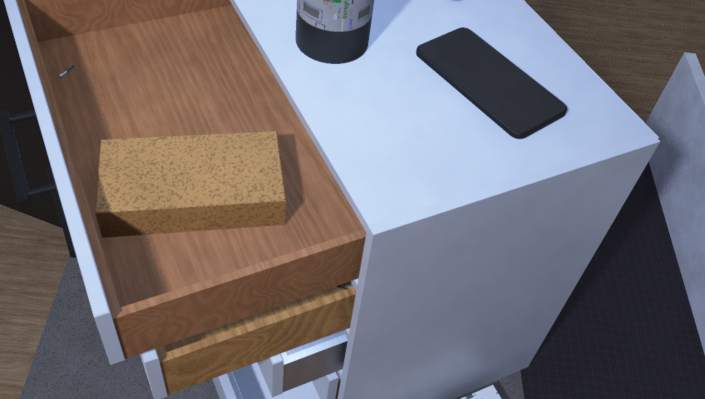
Of the spot at x=129, y=386 and the phone at x=491, y=82, the one farther from the camera is the spot at x=129, y=386.
From the viewpoint of this photo, the box at x=189, y=184 is 68.0 cm away.
Of the spot at x=415, y=277 and the spot at x=234, y=102, the camera is farther from the spot at x=234, y=102.
The spot at x=449, y=201 lies at roughly 62.8 cm from the camera.
